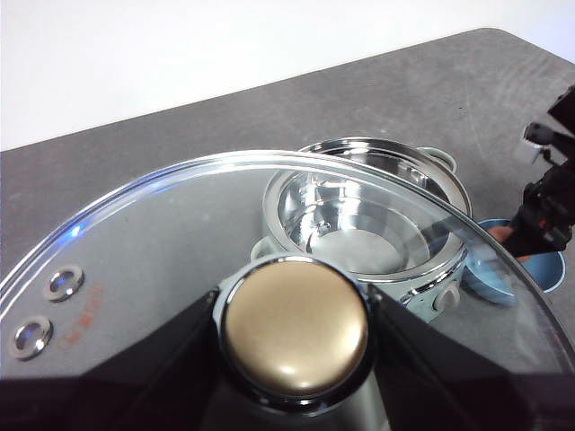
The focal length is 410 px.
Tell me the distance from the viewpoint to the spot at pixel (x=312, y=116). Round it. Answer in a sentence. The spot at pixel (x=312, y=116) sits 0.84 meters from the camera.
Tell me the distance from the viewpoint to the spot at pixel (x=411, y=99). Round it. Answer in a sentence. The spot at pixel (x=411, y=99) sits 0.87 meters from the camera.
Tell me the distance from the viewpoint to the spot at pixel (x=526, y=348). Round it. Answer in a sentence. The spot at pixel (x=526, y=348) sits 0.16 meters from the camera.
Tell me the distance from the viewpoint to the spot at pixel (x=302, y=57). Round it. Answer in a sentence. The spot at pixel (x=302, y=57) sits 0.93 meters from the camera.
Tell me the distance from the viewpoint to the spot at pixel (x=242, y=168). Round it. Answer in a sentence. The spot at pixel (x=242, y=168) sits 0.20 meters from the camera.
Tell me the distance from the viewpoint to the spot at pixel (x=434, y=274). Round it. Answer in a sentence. The spot at pixel (x=434, y=274) sits 0.41 meters from the camera.
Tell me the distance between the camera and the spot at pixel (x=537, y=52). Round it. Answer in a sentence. The scene depth at the spot at pixel (x=537, y=52) is 0.99 meters.
